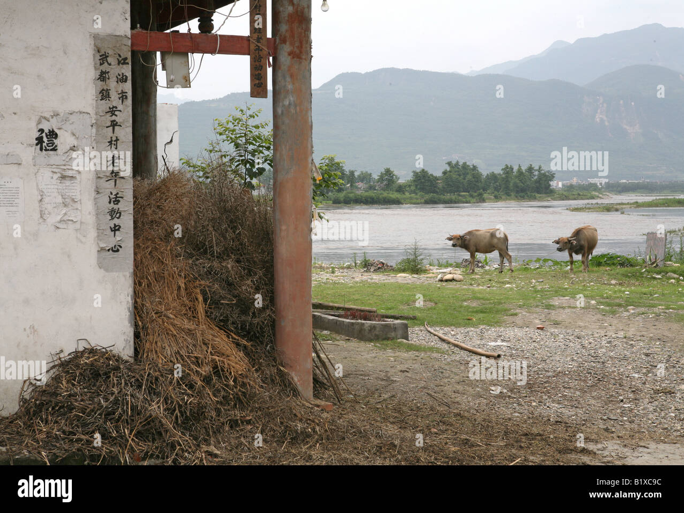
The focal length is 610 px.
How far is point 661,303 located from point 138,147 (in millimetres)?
10287

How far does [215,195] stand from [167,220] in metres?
0.64

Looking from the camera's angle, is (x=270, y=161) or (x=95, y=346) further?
(x=270, y=161)

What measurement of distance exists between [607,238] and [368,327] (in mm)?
26470

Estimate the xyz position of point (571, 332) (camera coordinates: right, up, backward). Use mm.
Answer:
(3886, -1288, -10359)

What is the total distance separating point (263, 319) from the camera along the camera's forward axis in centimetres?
616

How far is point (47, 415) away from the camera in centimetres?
501

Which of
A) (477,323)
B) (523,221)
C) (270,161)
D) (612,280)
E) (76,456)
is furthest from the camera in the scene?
(523,221)

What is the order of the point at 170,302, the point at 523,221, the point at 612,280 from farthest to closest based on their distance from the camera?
the point at 523,221 > the point at 612,280 > the point at 170,302

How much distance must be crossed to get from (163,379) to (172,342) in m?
0.40

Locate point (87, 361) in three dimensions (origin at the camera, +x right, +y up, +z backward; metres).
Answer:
(-2.19, -0.90, -5.25)

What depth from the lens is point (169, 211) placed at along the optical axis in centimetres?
640

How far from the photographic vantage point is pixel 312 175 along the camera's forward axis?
6.92 metres

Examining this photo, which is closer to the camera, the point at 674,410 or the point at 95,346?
the point at 95,346

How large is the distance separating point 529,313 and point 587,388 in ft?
15.1

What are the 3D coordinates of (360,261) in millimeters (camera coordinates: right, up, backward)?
(677, -169, -22675)

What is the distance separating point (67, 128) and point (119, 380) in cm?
221

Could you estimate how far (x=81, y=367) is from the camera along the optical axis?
522 cm

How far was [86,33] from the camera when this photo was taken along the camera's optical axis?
17.3ft

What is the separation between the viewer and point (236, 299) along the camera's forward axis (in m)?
6.23

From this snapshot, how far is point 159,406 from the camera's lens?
5.08 meters

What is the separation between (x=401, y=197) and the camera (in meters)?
70.3
